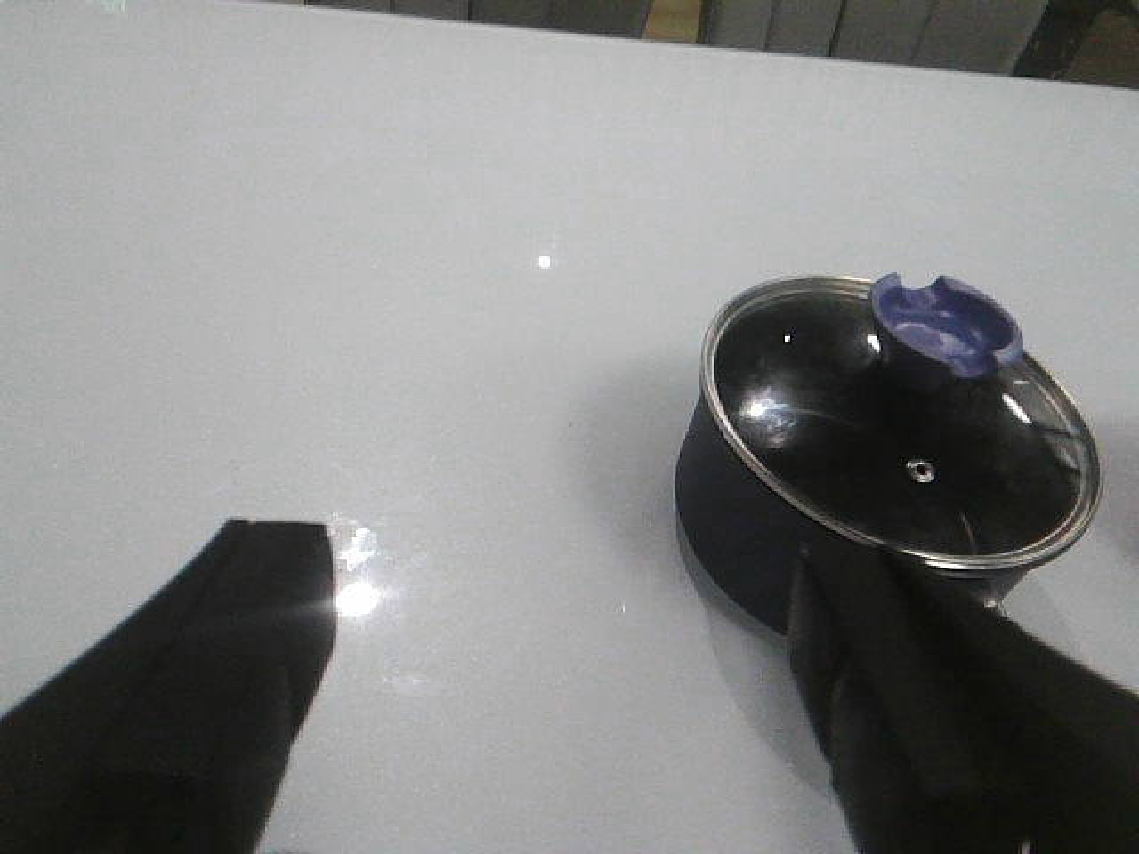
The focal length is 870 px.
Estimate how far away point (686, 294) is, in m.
0.555
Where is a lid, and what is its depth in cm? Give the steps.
Pixel: (908, 427)
Endpoints: (706, 344), (1099, 475)
Size in the image = sqrt((1099 - 706)**2 + (475 - 344)**2) = 414 px
Physical size ~ 16.6 cm
Depth = focal length * physical size / size in the image = 870 * 16.6 / 414 = 34.9 cm
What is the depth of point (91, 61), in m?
0.656
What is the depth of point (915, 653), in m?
0.087
